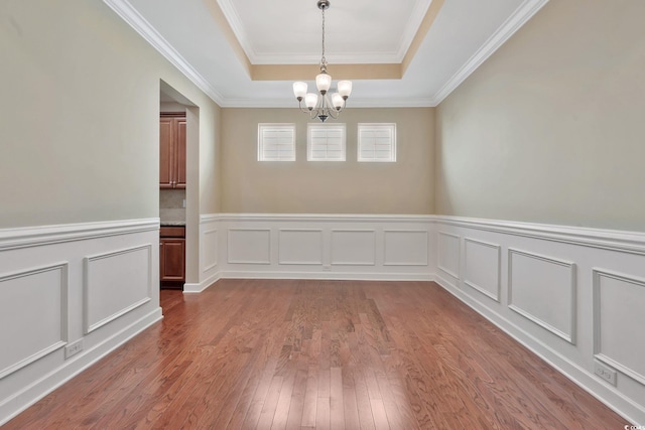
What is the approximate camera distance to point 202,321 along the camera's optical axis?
3457 mm

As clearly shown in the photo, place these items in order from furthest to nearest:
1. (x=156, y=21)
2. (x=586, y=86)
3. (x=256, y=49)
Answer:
1. (x=256, y=49)
2. (x=156, y=21)
3. (x=586, y=86)

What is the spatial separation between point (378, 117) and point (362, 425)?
453 centimetres

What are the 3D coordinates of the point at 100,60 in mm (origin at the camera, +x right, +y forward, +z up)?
(-1717, 2600, 1192)

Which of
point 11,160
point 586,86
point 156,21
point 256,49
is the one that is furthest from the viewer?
point 256,49

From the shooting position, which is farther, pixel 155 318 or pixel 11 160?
pixel 155 318

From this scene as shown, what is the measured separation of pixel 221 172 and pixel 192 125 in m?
1.04

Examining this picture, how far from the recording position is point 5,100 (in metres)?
1.86

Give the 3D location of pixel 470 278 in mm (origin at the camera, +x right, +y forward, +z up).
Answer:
(1795, 4090, -772)

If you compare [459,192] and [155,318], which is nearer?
[155,318]

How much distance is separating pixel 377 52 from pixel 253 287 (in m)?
3.62

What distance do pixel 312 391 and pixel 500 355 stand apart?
1.58m

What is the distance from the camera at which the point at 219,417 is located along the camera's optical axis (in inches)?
74.1

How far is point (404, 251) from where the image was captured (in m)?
5.39

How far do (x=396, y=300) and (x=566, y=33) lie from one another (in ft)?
10.3

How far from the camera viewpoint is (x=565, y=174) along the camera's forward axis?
2.45 meters

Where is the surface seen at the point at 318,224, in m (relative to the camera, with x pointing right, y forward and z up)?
(-0.06, 5.42, -0.15)

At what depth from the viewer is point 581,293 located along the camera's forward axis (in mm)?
2299

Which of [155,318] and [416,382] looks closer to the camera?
[416,382]

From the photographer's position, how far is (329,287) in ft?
16.0

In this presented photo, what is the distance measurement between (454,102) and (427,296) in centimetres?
265

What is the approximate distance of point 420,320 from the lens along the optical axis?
11.6 ft

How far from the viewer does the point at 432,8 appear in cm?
311
